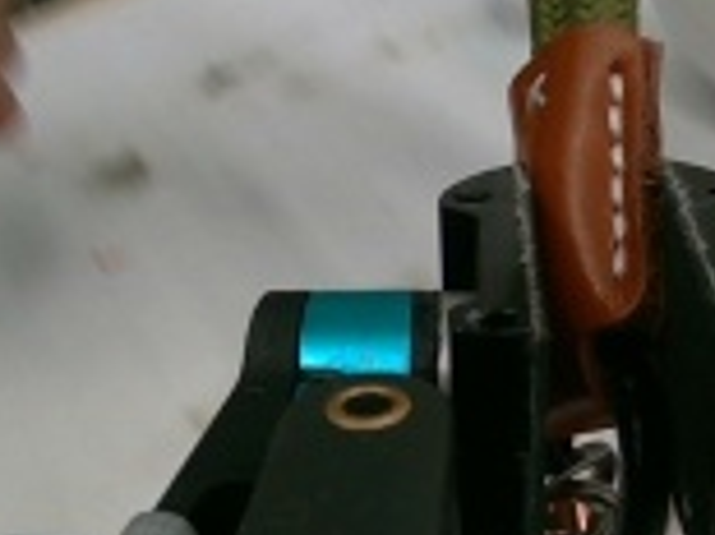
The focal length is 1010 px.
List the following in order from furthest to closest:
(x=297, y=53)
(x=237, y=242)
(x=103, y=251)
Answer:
(x=297, y=53) → (x=103, y=251) → (x=237, y=242)

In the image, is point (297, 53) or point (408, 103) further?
point (297, 53)

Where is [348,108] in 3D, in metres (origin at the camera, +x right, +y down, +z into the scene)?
(-0.002, -0.059, 0.378)

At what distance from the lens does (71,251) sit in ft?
1.167

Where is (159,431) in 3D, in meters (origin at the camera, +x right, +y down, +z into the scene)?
(-0.050, 0.043, 0.269)

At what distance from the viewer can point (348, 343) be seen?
91mm

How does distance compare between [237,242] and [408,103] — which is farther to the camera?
[408,103]

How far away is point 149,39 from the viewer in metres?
0.487

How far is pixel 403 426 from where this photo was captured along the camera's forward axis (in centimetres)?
7.2

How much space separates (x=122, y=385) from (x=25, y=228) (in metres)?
0.112

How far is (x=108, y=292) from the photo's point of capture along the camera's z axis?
1.077ft

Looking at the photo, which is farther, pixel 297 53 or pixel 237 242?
pixel 297 53

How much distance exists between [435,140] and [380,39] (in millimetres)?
92

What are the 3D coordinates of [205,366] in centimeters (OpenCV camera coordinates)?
(-4.0, 2.7, 28.4)

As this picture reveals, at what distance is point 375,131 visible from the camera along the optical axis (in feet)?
1.180

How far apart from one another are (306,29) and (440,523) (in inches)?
15.89

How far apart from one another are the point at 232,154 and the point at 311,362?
293mm

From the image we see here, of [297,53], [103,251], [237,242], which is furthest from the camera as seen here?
[297,53]

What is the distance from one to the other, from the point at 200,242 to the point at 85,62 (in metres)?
0.189

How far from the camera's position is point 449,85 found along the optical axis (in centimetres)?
37.1

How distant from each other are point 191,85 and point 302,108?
67mm

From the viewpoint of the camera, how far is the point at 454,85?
36.9 cm

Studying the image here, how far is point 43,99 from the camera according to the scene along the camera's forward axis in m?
0.465
